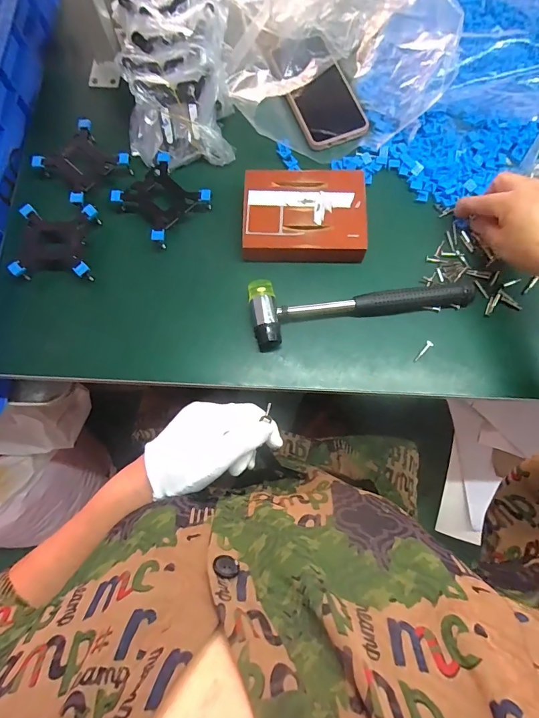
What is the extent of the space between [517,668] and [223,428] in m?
0.247

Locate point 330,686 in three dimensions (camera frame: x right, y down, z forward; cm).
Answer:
(2.7, 14.6, 17.1)

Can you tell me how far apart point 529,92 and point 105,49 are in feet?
1.804

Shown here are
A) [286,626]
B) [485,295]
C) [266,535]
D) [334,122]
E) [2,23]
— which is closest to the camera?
[286,626]

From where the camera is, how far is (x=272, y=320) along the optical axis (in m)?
0.410

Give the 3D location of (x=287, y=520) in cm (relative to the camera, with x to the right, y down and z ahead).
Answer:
(1.3, 11.6, 27.5)

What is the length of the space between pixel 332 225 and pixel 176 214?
0.180m

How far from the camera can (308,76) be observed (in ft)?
1.567

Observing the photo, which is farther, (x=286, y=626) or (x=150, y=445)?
(x=150, y=445)

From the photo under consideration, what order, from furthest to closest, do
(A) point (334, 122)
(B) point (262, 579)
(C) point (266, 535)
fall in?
(A) point (334, 122) → (C) point (266, 535) → (B) point (262, 579)

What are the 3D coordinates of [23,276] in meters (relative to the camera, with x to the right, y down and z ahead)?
(-0.286, -0.096, 0.447)

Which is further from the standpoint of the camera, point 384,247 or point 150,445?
point 384,247

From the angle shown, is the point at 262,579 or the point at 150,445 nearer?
the point at 262,579

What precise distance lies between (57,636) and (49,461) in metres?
0.745

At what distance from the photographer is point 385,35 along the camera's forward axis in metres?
0.506

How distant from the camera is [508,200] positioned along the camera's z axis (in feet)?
1.252

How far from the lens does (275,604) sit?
215 mm

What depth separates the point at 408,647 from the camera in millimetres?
193

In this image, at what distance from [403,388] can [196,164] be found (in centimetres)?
37.0

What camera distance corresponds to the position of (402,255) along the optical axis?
1.484ft

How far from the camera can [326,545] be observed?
256mm

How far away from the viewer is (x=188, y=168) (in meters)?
0.480

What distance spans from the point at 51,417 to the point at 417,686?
2.454 ft
